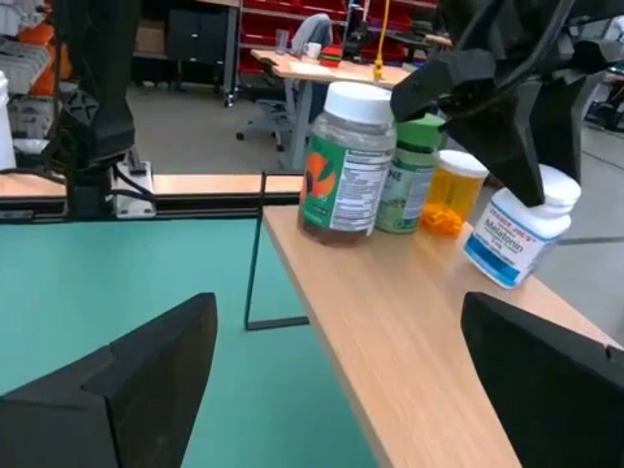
distance from fingertips to the amber bottle near x=449, y=195 ... 27.6 cm.
the white blue-labelled bottle near x=518, y=232 left-right relation to gripper ... Right.
TCP approach distance the white blue-labelled bottle near x=518, y=232 ... 17.3 cm.
